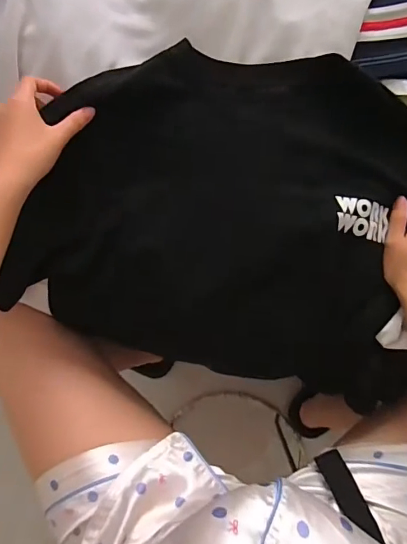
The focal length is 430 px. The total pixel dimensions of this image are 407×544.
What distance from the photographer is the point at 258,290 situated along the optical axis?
50.1cm

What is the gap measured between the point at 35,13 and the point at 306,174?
361 millimetres

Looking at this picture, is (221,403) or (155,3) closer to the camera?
(155,3)

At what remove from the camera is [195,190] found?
50.1cm

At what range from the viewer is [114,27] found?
45.8 centimetres

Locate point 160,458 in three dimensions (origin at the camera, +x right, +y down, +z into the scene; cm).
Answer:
(-4.8, 20.4, 51.1)

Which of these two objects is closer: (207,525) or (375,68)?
(207,525)

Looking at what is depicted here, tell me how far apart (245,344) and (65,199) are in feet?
0.88

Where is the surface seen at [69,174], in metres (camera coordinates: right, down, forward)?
(-0.155, -0.114, 0.485)

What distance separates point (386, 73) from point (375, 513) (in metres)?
0.49

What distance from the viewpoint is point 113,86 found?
0.46 metres

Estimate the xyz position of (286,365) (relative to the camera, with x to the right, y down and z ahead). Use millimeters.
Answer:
(93, 101, 496)

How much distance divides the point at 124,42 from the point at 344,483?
55.5 centimetres

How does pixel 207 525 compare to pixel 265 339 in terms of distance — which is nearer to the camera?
pixel 207 525

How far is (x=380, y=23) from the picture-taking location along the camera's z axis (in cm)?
47.9

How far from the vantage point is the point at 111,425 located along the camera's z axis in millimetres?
543

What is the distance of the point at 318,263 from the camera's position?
48.7 cm

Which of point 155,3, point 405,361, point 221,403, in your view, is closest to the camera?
point 155,3

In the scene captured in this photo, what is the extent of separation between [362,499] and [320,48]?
1.666 feet

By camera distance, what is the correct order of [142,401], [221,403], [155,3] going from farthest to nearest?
[221,403]
[142,401]
[155,3]

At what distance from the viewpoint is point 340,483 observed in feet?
1.67

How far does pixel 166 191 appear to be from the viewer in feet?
1.65

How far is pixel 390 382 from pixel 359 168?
0.845 feet
